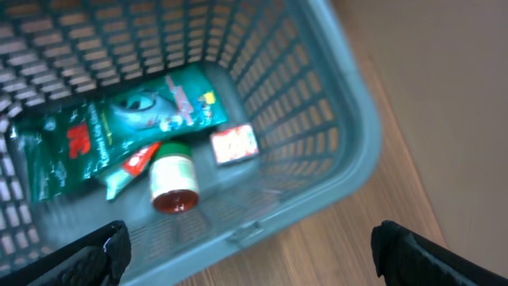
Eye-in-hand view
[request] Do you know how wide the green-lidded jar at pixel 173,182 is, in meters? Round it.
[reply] 0.06 m
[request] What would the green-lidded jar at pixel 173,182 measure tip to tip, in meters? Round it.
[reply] 0.10 m
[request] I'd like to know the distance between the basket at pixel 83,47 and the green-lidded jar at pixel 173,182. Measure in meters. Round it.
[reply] 0.21 m
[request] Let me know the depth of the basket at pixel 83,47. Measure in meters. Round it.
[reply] 0.33 m
